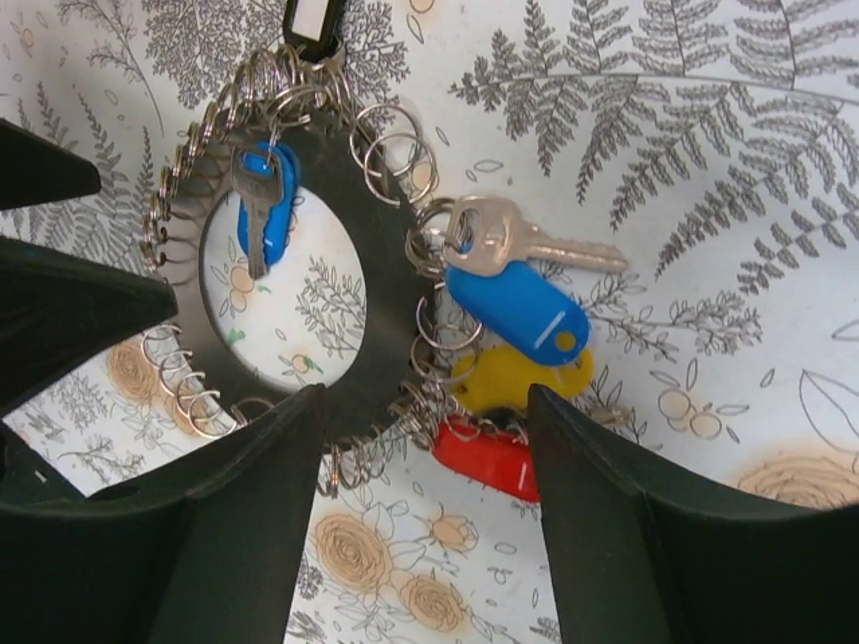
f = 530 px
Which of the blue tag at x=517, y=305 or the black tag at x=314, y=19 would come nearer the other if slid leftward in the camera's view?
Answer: The blue tag.
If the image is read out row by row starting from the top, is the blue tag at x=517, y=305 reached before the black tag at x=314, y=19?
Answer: No.
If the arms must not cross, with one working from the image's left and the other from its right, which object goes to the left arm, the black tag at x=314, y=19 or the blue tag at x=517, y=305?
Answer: The black tag.
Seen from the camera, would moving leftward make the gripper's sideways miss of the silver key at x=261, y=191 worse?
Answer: No.
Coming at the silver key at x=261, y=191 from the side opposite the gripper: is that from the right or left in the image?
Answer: Left.
